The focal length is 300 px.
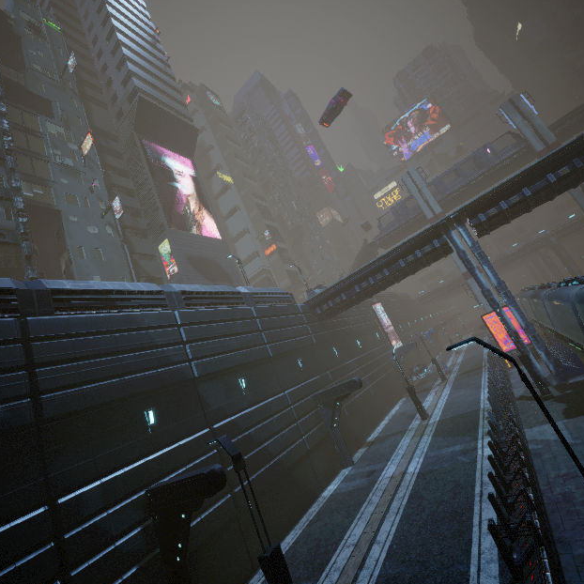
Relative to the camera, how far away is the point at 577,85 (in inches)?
2702

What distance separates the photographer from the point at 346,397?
19701mm

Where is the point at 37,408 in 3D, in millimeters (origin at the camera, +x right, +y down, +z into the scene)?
(-8185, 3748, 9781)

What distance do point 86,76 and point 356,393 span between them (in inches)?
2089

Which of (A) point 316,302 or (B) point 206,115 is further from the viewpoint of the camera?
(B) point 206,115

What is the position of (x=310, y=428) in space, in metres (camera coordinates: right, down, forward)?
(1.18, 8.61, 19.04)

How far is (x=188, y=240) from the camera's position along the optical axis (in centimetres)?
3597

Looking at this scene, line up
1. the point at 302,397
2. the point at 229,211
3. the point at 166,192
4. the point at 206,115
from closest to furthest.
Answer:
the point at 302,397
the point at 166,192
the point at 229,211
the point at 206,115

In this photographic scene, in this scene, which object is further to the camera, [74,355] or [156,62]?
[156,62]

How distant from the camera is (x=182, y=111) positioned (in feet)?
145

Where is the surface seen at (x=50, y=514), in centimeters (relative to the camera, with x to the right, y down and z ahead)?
(-694, 640, 876)

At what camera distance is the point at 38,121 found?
30.2m

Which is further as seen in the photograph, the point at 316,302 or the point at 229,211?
the point at 229,211

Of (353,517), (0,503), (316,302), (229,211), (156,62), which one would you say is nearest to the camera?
(0,503)

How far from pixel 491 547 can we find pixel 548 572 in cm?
264

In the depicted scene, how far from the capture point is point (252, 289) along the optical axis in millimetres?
22814

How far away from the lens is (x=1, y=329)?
992 cm

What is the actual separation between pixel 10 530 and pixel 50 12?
63.9 m

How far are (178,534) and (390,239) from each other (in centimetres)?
4562

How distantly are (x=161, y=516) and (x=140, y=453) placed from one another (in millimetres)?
2325

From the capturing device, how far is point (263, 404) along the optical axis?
17.0 metres

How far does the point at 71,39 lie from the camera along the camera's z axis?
142ft

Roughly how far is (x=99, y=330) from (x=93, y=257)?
62.0ft
